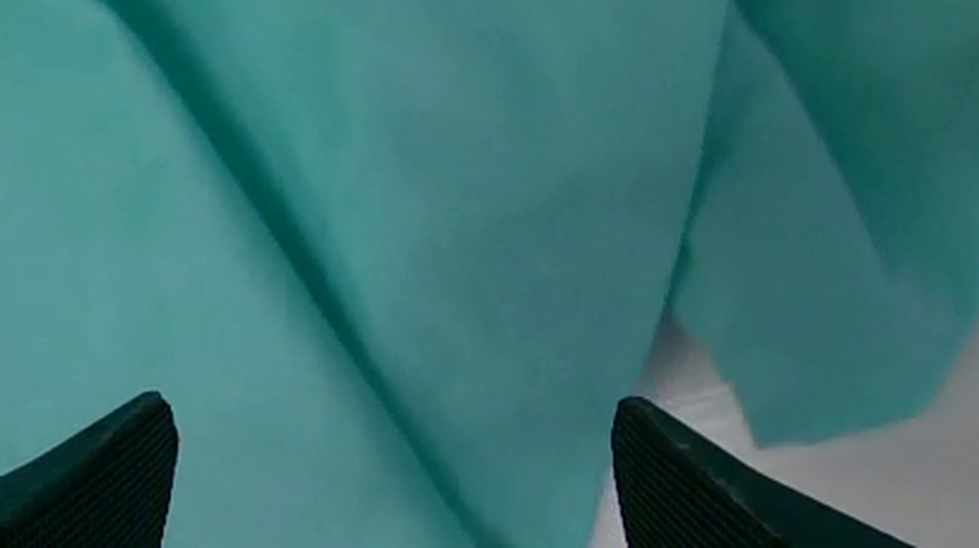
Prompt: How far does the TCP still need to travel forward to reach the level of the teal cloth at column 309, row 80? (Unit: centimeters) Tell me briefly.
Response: Around 9.2 cm forward.

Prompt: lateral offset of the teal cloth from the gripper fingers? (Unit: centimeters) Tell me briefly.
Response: 1.9 cm left, approximately.

